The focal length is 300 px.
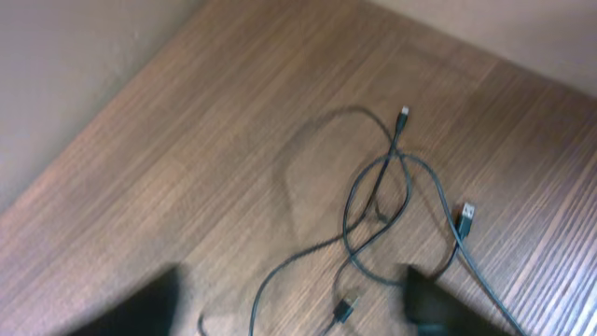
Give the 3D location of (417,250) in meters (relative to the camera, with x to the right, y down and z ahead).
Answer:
(0.117, 0.080, 0.289)

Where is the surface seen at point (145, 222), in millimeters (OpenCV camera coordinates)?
(-174, 65, 350)

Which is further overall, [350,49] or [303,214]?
[350,49]

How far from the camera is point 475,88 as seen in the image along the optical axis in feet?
1.09

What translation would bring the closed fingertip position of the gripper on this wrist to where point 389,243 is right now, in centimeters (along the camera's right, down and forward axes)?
(9.2, 4.0, 20.1)

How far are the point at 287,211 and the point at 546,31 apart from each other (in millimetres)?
299

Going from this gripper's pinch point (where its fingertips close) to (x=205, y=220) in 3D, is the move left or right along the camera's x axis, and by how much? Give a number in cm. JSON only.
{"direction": "left", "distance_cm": 10.0}

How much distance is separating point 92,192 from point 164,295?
14.79 inches

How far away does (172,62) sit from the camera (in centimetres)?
42.4

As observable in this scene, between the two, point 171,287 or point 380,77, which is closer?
point 171,287

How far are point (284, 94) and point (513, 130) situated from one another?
9.89 inches

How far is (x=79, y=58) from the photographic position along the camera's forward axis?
376 millimetres

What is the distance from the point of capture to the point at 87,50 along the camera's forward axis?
0.38m

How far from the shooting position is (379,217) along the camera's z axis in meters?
0.30

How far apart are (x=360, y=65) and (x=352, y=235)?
203mm

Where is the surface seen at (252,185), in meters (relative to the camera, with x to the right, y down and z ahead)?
(-0.049, 0.021, 0.341)

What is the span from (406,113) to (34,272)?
0.47 m

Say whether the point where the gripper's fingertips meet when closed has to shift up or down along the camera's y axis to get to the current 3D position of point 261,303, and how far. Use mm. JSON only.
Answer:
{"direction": "down", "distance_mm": 100}

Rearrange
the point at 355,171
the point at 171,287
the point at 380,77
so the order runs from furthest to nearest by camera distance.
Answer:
the point at 380,77
the point at 355,171
the point at 171,287

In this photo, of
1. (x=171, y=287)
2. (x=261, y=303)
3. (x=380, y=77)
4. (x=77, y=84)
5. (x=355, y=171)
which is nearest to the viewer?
(x=171, y=287)

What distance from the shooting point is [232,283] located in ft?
1.02

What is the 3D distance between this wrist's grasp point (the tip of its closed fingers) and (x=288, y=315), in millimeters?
223

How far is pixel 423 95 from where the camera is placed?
339 mm

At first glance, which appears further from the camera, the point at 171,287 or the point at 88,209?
the point at 88,209

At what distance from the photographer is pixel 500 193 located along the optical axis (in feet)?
0.96

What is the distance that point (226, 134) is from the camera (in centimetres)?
36.9

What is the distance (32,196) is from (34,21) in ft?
0.71
